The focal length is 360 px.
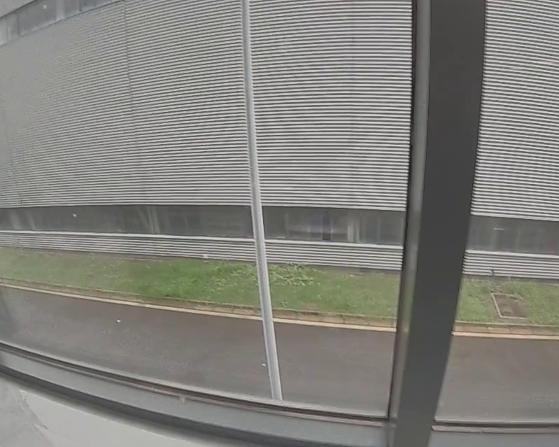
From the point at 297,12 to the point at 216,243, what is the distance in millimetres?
442

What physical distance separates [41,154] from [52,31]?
273 mm

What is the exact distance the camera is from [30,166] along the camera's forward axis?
0.789 meters

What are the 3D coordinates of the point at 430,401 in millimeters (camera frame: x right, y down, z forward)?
(242, 288, 507)

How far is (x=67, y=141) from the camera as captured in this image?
29.02 inches

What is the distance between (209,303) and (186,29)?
54.1cm

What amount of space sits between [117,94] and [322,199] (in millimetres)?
446

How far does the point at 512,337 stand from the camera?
1.986 feet

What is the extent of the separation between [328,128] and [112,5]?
0.480m

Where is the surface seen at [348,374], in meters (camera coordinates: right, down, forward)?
(0.146, 0.328, 0.731)

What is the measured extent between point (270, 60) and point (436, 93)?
30.4 centimetres

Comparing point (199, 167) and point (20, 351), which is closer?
point (199, 167)

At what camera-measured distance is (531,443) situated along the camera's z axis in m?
0.562

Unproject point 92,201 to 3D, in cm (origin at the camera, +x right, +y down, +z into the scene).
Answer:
(-41.6, -5.3, 76.9)

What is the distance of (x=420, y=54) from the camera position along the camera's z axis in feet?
1.421

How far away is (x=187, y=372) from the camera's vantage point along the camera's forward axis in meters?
0.856

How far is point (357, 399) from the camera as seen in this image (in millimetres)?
746

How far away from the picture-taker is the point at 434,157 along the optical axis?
39.9cm

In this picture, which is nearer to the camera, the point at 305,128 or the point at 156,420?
the point at 305,128

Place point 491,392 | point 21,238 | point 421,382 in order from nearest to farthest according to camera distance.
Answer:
1. point 421,382
2. point 491,392
3. point 21,238

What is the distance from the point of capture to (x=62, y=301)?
0.909 metres

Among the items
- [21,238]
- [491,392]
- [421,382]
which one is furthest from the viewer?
[21,238]

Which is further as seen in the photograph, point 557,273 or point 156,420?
point 156,420
